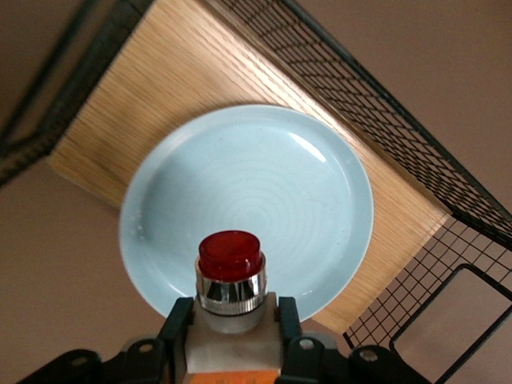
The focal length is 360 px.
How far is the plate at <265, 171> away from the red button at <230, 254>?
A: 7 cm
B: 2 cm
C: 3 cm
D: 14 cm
D: 14 cm
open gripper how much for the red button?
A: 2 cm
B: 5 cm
A: 2 cm
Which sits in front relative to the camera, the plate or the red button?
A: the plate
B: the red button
B: the red button
